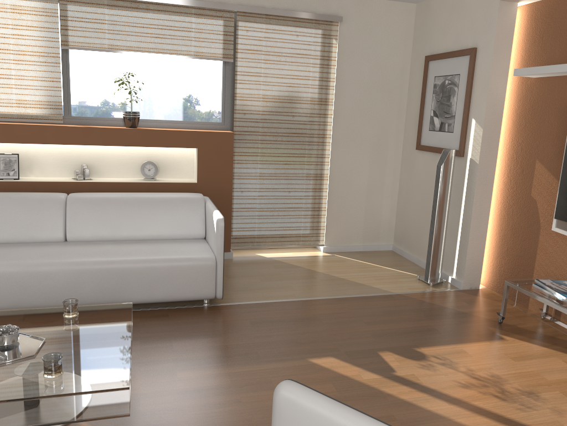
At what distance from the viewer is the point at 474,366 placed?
2.87 meters

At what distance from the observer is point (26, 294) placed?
3.15 meters

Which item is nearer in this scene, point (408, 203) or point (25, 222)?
point (25, 222)

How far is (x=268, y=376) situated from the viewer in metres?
2.66

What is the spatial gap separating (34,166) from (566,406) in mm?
4309

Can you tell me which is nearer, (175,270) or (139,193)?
(175,270)

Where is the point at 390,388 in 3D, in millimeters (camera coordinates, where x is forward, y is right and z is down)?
(2602, 568, 926)

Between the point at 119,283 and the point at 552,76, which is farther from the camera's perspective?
the point at 552,76

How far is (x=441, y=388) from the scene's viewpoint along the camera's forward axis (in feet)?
8.62

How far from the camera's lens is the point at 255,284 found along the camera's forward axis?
4.05 meters

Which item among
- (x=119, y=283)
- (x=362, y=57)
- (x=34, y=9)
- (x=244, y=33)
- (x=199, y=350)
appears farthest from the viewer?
(x=362, y=57)

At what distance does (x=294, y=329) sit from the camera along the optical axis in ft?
10.6

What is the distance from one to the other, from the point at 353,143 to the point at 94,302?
2.89 m

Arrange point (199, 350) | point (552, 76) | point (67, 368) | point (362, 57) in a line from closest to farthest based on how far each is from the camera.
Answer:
point (67, 368) → point (199, 350) → point (552, 76) → point (362, 57)

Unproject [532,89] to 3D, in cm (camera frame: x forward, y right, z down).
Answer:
(374, 190, -94)

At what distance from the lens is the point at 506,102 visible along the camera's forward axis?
4.01 metres

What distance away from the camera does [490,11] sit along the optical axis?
3.83 meters

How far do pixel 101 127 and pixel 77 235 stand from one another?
3.33 feet

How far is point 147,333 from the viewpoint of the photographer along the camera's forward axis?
3.09 metres

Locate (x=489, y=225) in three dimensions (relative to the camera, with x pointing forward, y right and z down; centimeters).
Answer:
(422, 177, 11)

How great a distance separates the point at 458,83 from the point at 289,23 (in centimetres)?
160

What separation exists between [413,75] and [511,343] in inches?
110

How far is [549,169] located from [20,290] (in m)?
3.75
